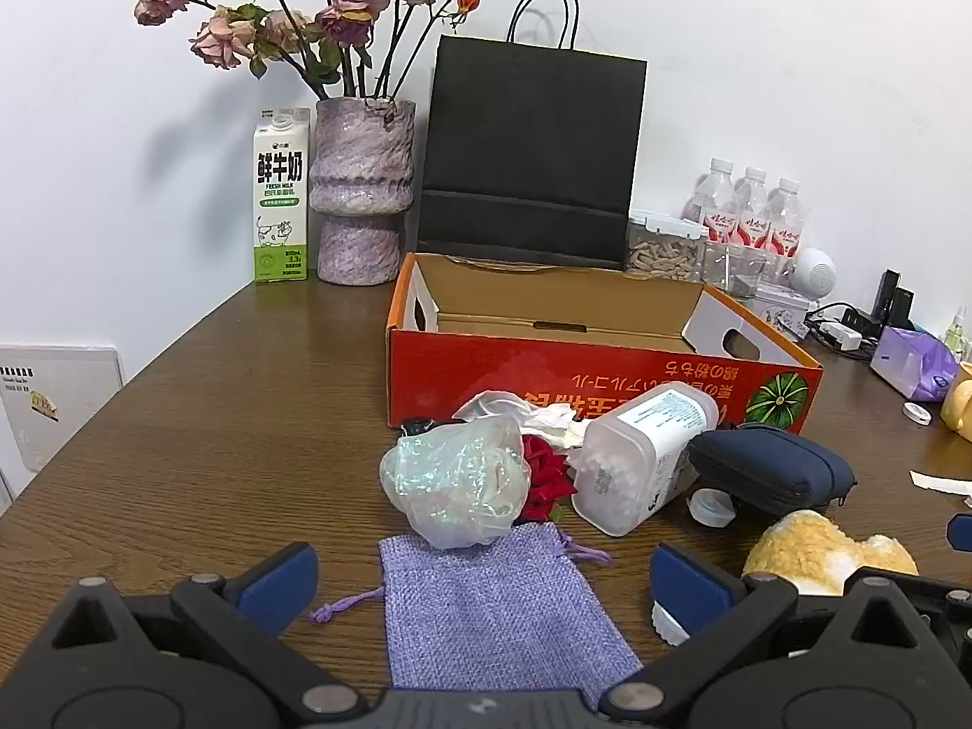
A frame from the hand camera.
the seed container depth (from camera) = 62.5 centimetres
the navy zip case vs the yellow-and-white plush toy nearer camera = The yellow-and-white plush toy
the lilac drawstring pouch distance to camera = 21.8 centimetres
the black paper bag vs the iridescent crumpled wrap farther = The black paper bag
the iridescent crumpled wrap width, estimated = 6.4 centimetres
